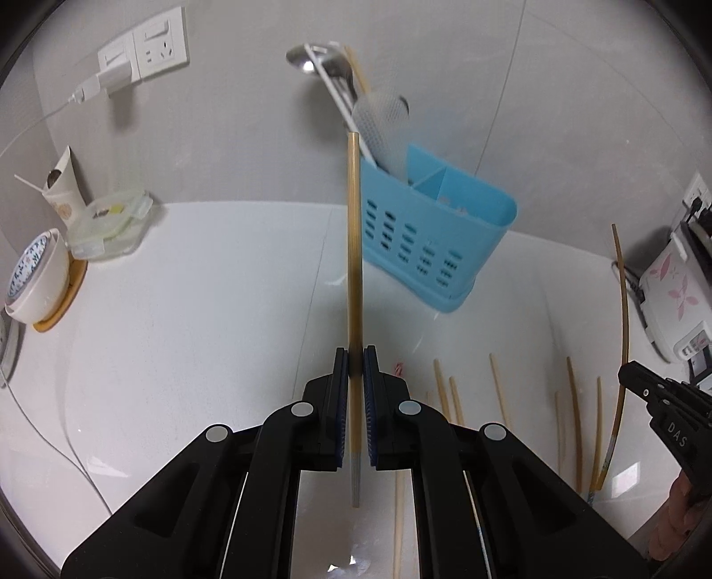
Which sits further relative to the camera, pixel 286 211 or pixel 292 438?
pixel 286 211

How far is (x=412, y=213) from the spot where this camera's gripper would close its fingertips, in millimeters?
165

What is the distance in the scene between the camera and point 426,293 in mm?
300

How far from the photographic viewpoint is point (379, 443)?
69 mm

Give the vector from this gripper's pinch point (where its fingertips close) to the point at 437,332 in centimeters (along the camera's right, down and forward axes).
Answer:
(9.4, 0.9, 16.1)

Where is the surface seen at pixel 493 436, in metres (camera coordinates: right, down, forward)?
(0.040, 0.040, 0.062)

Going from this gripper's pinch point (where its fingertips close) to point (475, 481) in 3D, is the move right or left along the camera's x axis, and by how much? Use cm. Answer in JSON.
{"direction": "right", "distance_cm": 3.5}

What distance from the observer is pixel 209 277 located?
0.316 m

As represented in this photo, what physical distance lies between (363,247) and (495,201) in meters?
0.164

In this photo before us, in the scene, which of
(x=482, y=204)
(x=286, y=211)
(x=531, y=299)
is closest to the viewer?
(x=482, y=204)

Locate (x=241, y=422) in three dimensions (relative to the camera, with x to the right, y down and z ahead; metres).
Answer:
(-0.105, 0.122, 0.224)

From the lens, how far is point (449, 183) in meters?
0.275

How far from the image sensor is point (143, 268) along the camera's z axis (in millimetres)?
318

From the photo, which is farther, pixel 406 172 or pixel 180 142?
pixel 180 142

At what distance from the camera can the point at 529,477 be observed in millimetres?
47

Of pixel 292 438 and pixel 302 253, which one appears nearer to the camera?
pixel 292 438

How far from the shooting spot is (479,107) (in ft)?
0.812

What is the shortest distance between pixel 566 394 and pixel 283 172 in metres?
0.483

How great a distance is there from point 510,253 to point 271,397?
38.5 centimetres

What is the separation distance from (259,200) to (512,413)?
45.1 centimetres

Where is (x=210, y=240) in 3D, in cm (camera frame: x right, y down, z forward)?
(-20.5, -7.6, 35.2)

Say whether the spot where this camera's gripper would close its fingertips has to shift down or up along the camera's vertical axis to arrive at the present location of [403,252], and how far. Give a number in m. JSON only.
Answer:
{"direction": "up", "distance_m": 0.078}

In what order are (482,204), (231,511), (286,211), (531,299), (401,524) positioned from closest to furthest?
1. (231,511)
2. (401,524)
3. (482,204)
4. (531,299)
5. (286,211)

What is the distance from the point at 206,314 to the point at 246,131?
0.241 meters

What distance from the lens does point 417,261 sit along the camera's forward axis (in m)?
0.283

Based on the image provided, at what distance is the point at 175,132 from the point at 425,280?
1.320ft

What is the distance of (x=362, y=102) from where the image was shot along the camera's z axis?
210 mm
